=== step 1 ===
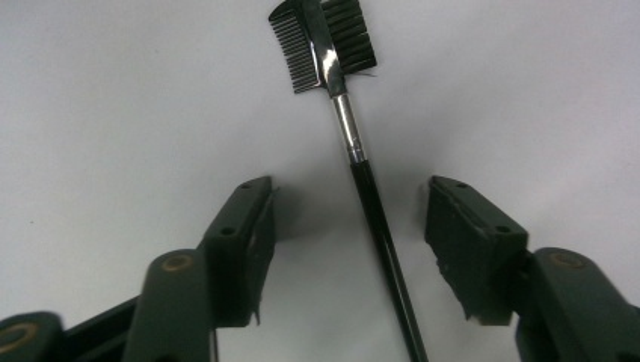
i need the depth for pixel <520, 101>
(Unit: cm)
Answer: Looks like 9.9 centimeters.
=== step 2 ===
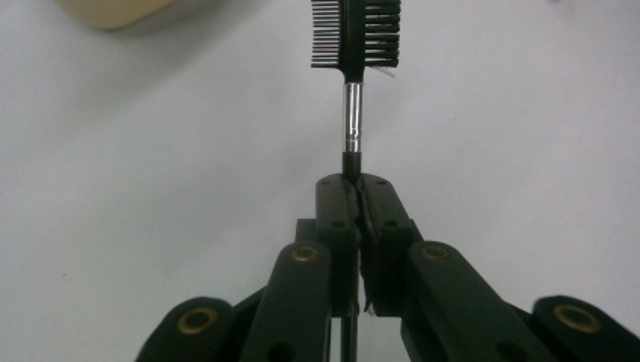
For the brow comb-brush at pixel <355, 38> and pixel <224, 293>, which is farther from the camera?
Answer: I'd go with pixel <224, 293>.
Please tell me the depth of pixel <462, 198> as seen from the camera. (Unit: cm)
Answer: About 16.5 centimeters from the camera.
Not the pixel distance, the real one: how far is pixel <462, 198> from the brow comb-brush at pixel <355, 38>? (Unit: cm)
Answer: It comes to 11.4 centimeters.
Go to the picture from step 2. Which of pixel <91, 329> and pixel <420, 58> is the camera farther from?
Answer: Farther: pixel <420, 58>
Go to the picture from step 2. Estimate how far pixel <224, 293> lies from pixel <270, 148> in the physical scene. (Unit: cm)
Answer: ~6.6 centimeters
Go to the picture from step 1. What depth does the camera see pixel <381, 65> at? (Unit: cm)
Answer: Its depth is about 9.7 centimeters.
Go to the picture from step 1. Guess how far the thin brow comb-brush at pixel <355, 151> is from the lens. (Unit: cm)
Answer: The depth is 10.0 centimeters.
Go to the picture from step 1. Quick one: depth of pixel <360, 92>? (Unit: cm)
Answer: Roughly 9.8 centimeters.
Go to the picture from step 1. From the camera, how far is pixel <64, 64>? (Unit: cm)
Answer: The camera is 9.5 centimeters from pixel <64, 64>.
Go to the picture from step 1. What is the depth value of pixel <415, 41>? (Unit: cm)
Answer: 9.6 centimeters or so.
